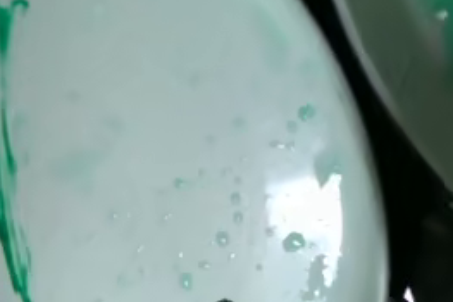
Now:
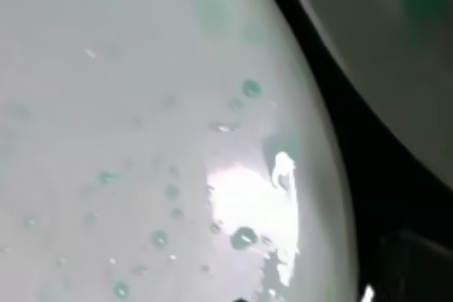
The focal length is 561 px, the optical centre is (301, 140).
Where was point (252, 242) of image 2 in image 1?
[301, 246]
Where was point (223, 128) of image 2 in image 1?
[280, 145]
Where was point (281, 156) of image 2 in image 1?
[334, 174]
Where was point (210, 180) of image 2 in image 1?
[268, 189]
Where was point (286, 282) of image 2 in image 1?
[329, 283]
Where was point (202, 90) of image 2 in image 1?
[269, 114]
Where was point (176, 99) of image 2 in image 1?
[246, 120]
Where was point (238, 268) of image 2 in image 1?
[287, 268]
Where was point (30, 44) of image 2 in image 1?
[129, 66]
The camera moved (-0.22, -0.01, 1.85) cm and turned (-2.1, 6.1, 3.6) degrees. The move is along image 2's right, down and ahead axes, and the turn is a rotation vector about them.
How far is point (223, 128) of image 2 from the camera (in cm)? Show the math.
In image 1: (280, 145)
Lens distortion: small
Corrected for the turn = (280, 145) rotated by (2.1, -6.1, -3.6) degrees = (219, 128)
Shift in x = 219 - 223 = -4 px, too small to triangulate
Estimated depth ~ 11.8 cm
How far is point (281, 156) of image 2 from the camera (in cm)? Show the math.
In image 1: (334, 174)
Lens distortion: small
Corrected for the turn = (334, 174) rotated by (2.1, -6.1, -3.6) degrees = (276, 153)
Shift in x = 276 - 281 = -5 px, too small to triangulate
Estimated depth ~ 11.5 cm
